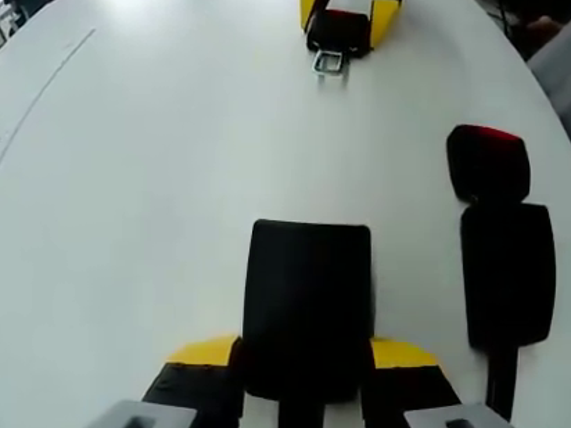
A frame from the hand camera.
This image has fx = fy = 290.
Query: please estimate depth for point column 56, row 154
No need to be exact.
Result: around 191 millimetres
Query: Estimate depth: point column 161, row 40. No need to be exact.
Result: around 246 millimetres
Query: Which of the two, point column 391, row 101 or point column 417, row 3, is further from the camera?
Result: point column 417, row 3
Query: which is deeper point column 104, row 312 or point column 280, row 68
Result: point column 280, row 68
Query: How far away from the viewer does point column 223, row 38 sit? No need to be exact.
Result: around 236 millimetres
